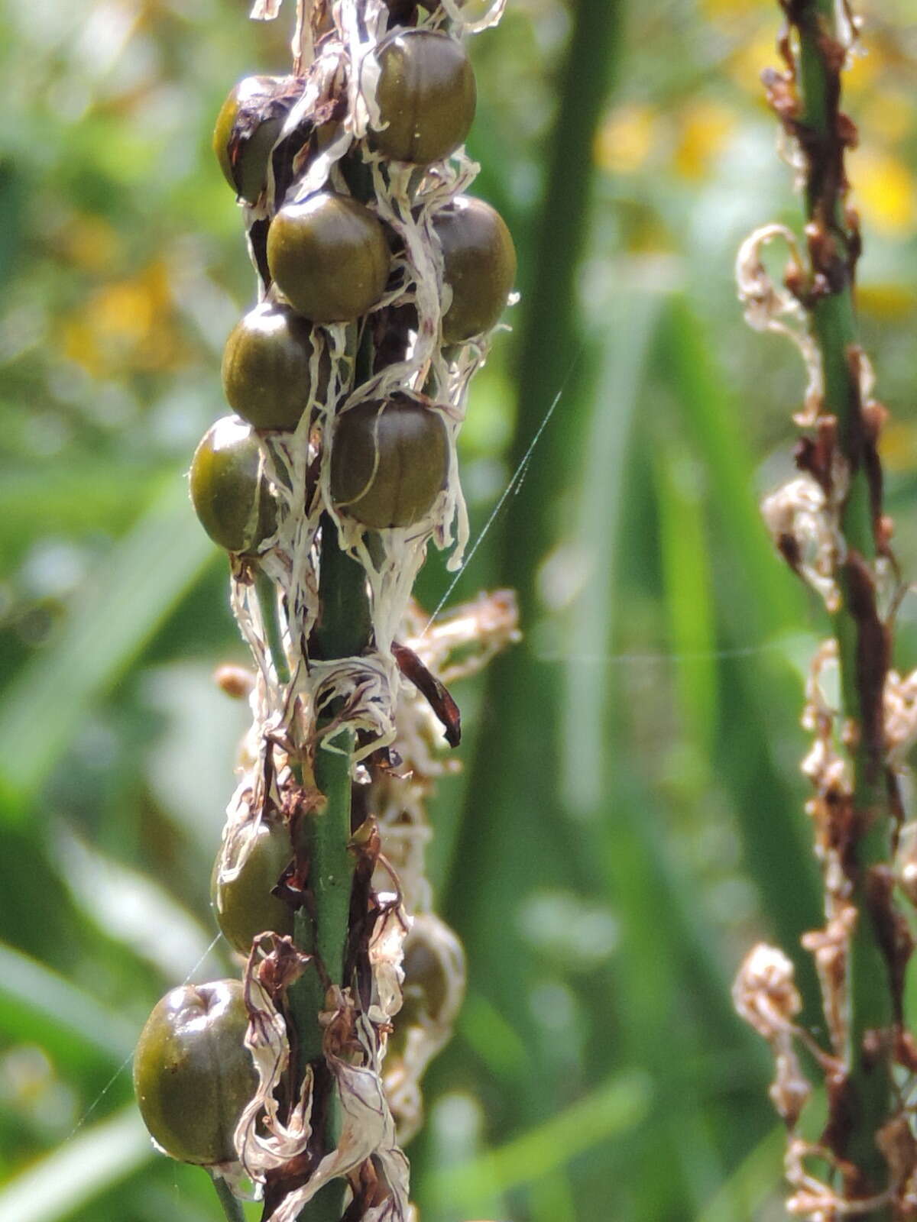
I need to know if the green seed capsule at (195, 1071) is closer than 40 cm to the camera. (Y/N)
Y
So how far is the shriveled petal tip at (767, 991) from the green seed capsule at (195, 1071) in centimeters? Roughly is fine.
6 cm
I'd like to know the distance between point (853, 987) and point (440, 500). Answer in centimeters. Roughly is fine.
6 cm
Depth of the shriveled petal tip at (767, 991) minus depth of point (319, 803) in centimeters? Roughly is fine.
3 cm
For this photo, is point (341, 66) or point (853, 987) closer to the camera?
point (341, 66)
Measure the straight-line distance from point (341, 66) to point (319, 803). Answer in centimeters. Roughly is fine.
5 cm
